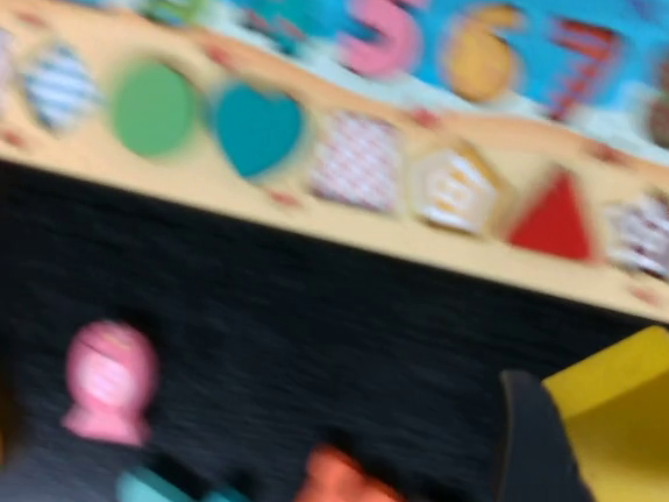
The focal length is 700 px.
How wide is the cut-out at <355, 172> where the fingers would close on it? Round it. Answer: 3 cm
